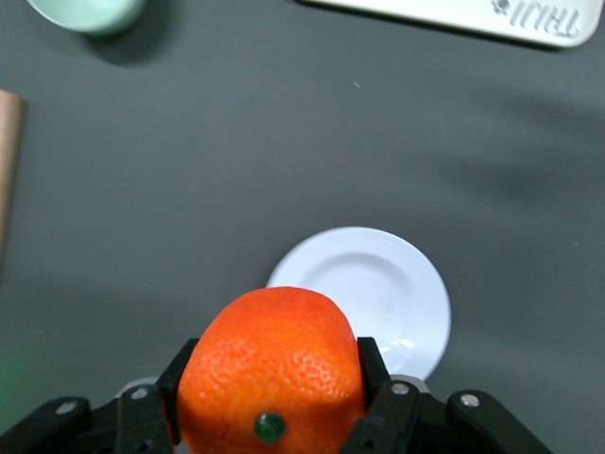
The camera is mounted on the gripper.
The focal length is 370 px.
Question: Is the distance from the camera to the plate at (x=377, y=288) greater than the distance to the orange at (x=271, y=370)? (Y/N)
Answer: Y

